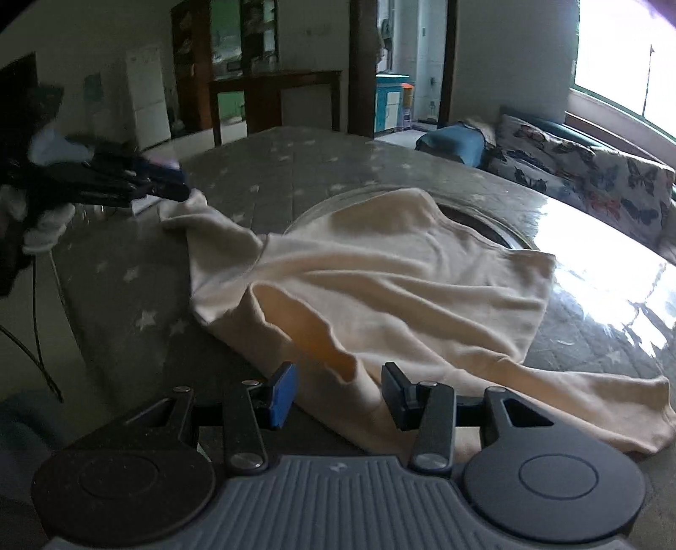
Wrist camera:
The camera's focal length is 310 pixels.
**Question:** Q: distance between the surface at 230,210 and the surface at 396,466, in meters? Digits only.
**Answer:** 0.432

**Question:** Which would the camera see as farther away: the surface at 281,44 or the surface at 396,466?
**Answer:** surface at 281,44

**Question:** Depth to the surface at 486,164, please. Report lengths in meters. Digits only.
**Answer:** 1.484

**Question:** How far away does the surface at 230,210 sit from the point where this was shot, in meters? Digits only.
**Answer:** 0.420

